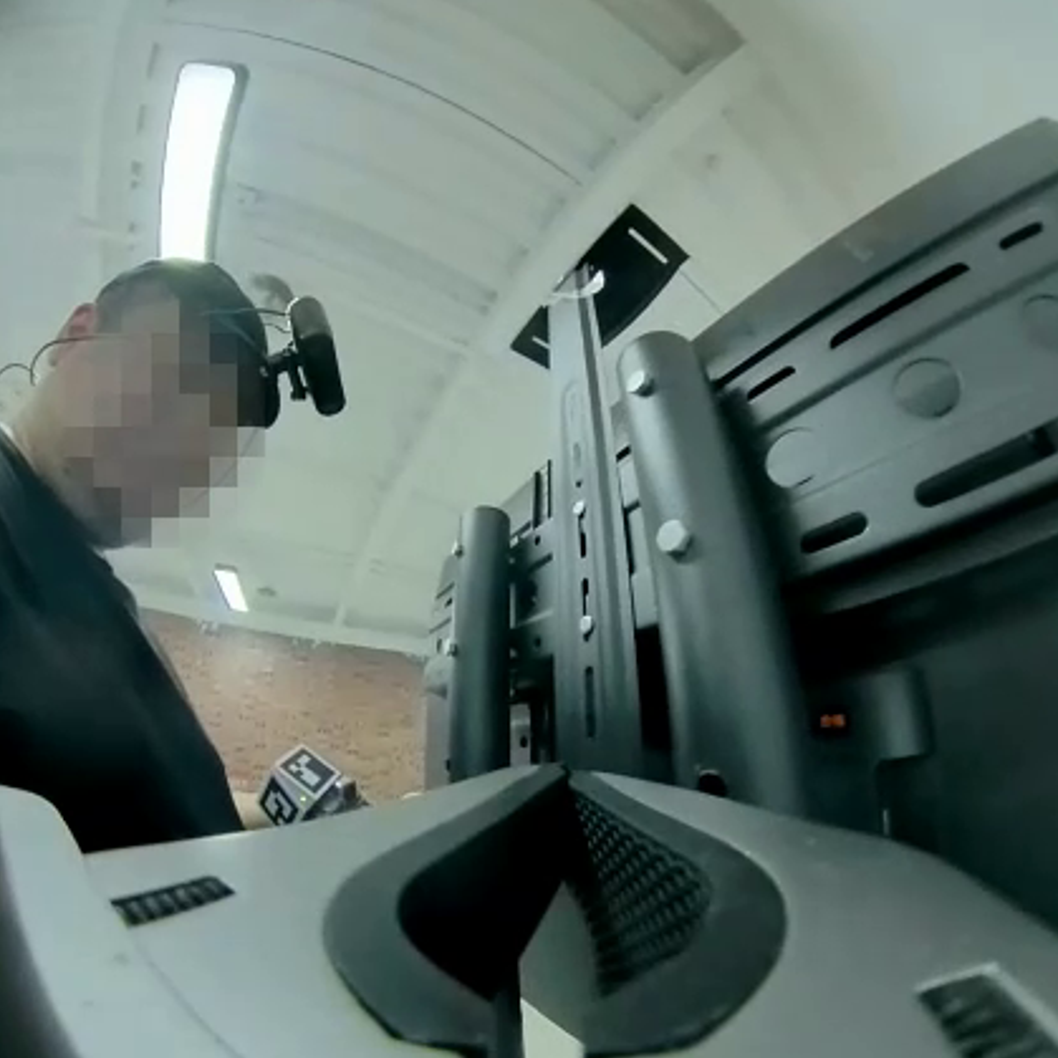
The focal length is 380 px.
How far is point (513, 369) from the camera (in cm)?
170.2
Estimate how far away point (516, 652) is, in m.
0.315
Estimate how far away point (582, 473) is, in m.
0.282
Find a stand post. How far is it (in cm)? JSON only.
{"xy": [690, 571], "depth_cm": 14.1}
